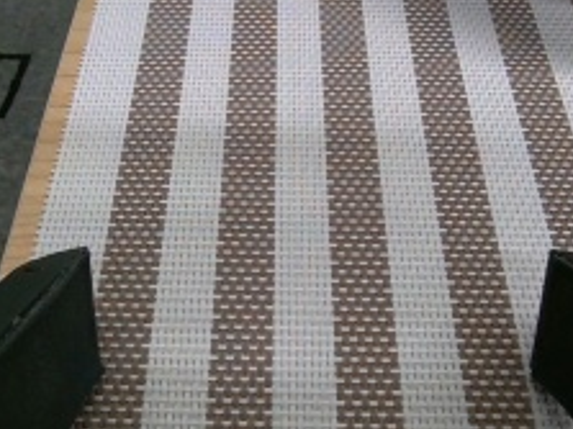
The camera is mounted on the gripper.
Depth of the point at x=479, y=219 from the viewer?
Approximately 117 millimeters.
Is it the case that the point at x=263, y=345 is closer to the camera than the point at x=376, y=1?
Yes.
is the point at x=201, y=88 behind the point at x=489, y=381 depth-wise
Yes.
